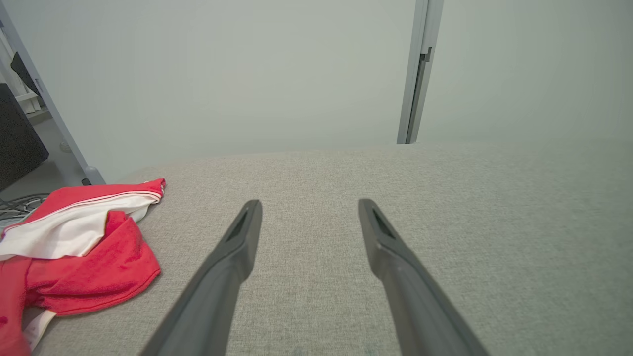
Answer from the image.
(1) Which one is more distant from the lens: the spot at x=233, y=148 or the spot at x=143, y=191? Tell me briefly.
Solution: the spot at x=233, y=148
(2) Checking: how far is the spot at x=132, y=26 from my camera right now? Tell me briefly.
Solution: 55.0 centimeters, roughly.
(3) Depth to the spot at x=105, y=120, please. Tell me briefly.
Solution: It's 66.8 centimeters away.
(4) Which one's further back, the spot at x=277, y=35 or the spot at x=226, y=163? Tell me briefly.
Solution: Probably the spot at x=277, y=35.
(5) Looking at this photo, what's the depth of the spot at x=286, y=206? Tell me briefly.
Solution: It's roughly 28.6 centimeters from the lens.
(6) What's the straight distance from the spot at x=143, y=191 over to the spot at x=132, y=26? Tell me briefly.
Solution: It's about 50.2 centimeters.
